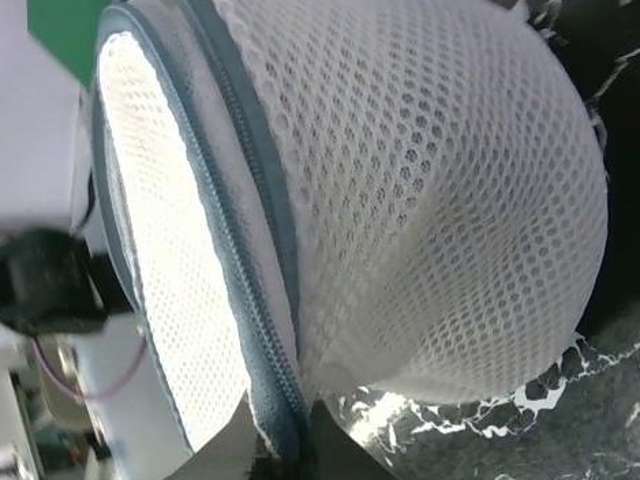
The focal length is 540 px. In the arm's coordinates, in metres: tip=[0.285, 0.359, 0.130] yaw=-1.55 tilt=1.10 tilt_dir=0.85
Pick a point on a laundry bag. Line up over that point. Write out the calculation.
Laundry bag: at (423, 191)
Going straight down, the gripper lands at: (529, 328)
Offset right in the picture ≈ 0.036 m (measured in the arm's xy plane; from this camera angle, the point appears left of the landing spot)
Offset up in the picture ≈ 0.053 m
Picture right, in the arm's axes = (cos(yaw), sin(yaw)) = (cos(-1.55), sin(-1.55)) = (0.021, -1.000)
Picture up, in the arm's axes = (-sin(yaw), cos(yaw)) = (1.000, 0.021)
Move = offset right × picture right + offset up × picture up = 0.036 × (0.021, -1.000) + 0.053 × (1.000, 0.021) = (0.054, -0.035) m
Goal = tip + move = (0.285, 0.359) + (0.054, -0.035) = (0.339, 0.324) m
Length of the move = √(0.054² + (-0.035)²) = 0.064 m
Already lined up (within 0.02 m)? 0.064 ≥ 0.02, so no
